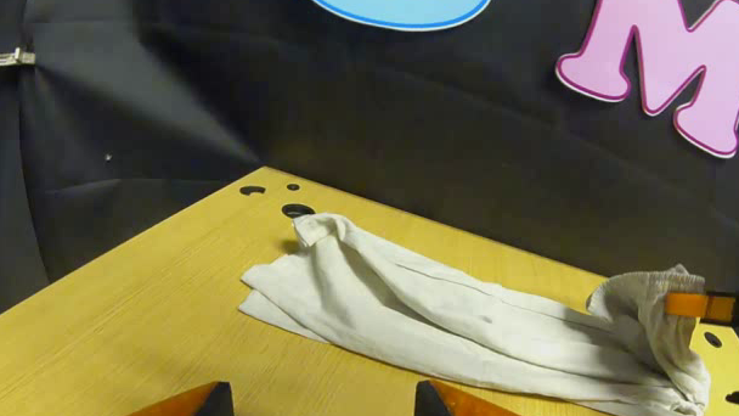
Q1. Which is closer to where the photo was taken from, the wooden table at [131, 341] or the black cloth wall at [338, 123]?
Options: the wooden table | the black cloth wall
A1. the wooden table

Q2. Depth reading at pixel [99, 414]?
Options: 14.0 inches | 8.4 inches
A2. 8.4 inches

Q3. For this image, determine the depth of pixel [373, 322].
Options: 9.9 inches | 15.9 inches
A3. 15.9 inches

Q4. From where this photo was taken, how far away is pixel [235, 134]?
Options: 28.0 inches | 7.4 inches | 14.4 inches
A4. 28.0 inches

